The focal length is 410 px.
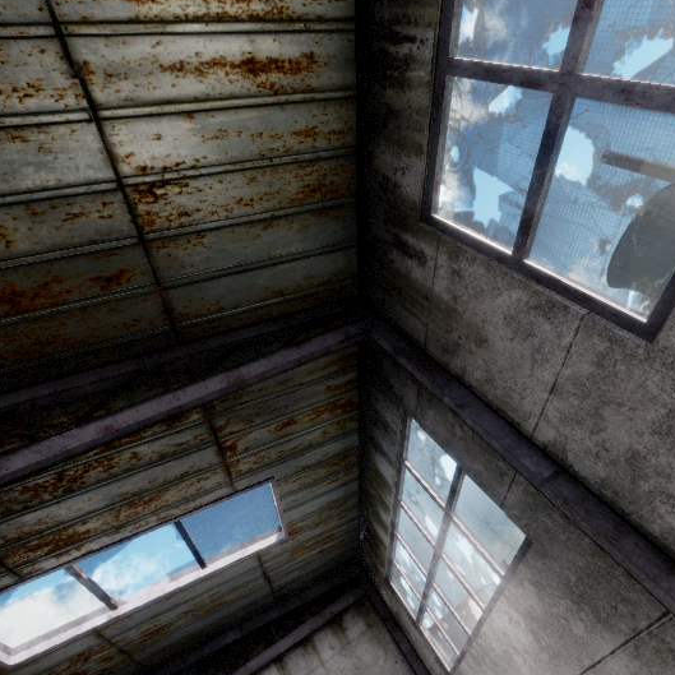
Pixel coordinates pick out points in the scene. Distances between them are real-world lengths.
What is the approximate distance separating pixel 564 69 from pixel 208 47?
2.51 meters

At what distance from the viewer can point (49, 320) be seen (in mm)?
3839

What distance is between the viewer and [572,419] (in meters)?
2.83

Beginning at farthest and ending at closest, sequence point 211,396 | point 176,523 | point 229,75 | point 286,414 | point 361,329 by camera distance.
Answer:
point 176,523 > point 286,414 > point 361,329 > point 211,396 > point 229,75

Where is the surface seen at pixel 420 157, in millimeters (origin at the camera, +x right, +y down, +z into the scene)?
(683, -1452, 3355)

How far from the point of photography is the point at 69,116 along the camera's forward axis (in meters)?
3.14

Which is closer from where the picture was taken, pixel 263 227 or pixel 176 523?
pixel 263 227

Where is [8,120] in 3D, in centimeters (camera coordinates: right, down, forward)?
(-223, -147, 303)

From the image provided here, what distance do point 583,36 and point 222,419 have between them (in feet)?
16.4

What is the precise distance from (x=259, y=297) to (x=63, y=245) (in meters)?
1.76

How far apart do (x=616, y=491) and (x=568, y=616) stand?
1803 mm

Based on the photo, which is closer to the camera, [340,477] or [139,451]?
[139,451]

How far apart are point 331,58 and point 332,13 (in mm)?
290

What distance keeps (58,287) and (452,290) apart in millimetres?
3408

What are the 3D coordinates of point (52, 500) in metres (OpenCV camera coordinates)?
(-3.33, 1.93, 4.95)

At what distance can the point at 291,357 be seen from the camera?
14.0ft

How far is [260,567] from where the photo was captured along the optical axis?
7947 millimetres

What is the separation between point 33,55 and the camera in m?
2.91

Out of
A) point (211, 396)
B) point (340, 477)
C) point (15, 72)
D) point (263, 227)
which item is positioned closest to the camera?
point (15, 72)

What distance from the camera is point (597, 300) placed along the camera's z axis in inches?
96.7

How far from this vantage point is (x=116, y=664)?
25.1ft

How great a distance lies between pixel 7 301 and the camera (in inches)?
143
